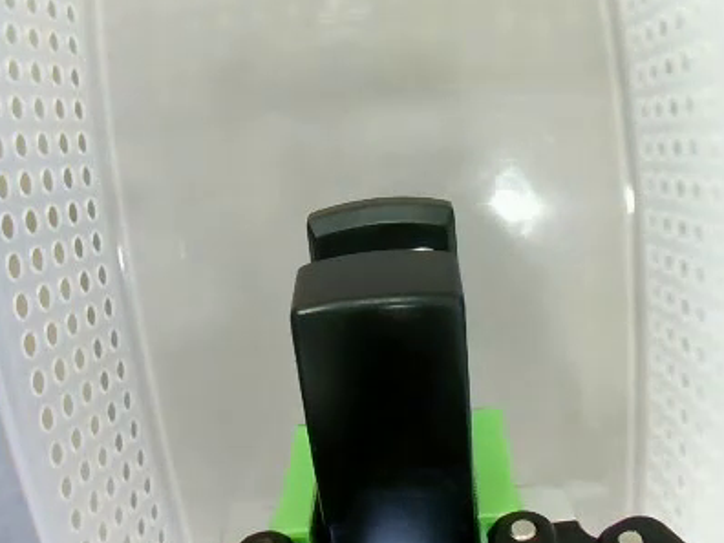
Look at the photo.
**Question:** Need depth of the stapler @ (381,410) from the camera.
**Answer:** 4.1 inches

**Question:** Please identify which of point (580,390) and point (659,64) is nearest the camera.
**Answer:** point (659,64)

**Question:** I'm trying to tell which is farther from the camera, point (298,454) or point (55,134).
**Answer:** point (55,134)

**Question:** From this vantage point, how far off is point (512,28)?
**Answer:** 8.3 inches

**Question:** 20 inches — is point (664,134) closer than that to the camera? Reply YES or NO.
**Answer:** YES

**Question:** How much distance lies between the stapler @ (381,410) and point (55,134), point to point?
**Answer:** 6.2 inches

